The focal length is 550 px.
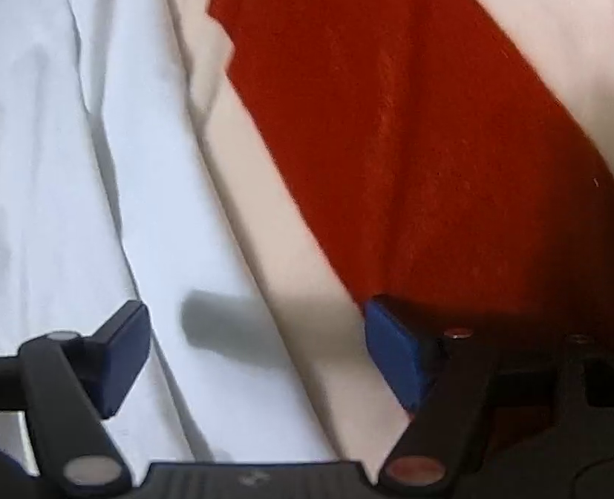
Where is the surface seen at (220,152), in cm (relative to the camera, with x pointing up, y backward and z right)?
(3.5, -19.5, -3.1)

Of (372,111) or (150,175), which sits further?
(150,175)

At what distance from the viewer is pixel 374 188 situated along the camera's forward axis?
6.13 inches

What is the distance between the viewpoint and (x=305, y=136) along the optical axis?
17.3cm

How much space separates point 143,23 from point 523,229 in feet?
0.62

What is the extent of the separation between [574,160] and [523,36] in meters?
0.04

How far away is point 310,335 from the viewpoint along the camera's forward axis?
0.17 meters

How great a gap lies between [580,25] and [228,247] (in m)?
0.13

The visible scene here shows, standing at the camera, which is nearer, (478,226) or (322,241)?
(478,226)

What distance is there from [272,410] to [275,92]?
10.5cm

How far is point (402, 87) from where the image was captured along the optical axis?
0.501ft

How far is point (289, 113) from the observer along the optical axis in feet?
0.59

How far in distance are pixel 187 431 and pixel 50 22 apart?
251mm

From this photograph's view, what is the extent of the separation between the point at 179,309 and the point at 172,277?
1.2 centimetres

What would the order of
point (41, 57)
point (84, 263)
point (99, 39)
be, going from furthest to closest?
1. point (41, 57)
2. point (99, 39)
3. point (84, 263)

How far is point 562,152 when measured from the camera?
4.94 inches

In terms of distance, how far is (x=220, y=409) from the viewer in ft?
0.58

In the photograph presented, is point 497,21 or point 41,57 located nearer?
point 497,21

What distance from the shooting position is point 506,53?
5.29 inches

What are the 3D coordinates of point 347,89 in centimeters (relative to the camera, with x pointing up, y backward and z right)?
(4.9, -16.5, 1.3)

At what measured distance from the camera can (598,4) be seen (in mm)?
119

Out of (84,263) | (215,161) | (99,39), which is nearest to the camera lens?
(215,161)

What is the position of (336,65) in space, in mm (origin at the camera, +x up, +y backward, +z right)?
(58, -168, 10)
